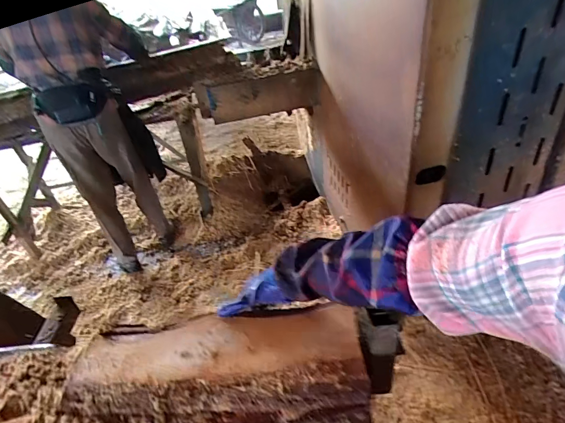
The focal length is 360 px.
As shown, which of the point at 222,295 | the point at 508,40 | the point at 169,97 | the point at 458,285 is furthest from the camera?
the point at 169,97

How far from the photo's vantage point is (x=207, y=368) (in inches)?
20.25

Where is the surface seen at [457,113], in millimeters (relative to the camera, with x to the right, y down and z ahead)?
(478, -268, 975)

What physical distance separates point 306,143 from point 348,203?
1058 millimetres

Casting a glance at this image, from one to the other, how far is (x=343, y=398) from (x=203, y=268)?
1.67 m

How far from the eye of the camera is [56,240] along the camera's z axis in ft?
8.04

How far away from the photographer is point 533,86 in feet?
3.08

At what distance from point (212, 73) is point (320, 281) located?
7.071ft

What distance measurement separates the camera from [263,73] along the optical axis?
202.1cm

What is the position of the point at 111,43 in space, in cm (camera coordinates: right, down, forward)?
(-86.7, -85.4, 181.0)

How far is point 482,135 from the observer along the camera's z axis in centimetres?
101.8

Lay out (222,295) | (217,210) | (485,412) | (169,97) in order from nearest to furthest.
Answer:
(485,412)
(222,295)
(169,97)
(217,210)

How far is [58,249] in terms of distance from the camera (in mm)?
2385

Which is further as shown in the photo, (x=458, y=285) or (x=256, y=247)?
(x=256, y=247)

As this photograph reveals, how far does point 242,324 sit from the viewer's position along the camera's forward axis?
1.878ft

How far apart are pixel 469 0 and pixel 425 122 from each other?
0.29m

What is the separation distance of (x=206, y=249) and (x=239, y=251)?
0.724 feet

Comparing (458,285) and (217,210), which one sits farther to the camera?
(217,210)

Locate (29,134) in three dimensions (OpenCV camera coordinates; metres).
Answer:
(-1.433, -0.437, 2.020)

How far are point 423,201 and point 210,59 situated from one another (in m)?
1.56

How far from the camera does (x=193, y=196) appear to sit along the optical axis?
259.4 cm

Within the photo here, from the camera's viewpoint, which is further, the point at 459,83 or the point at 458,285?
the point at 459,83

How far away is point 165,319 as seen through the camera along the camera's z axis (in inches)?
69.55
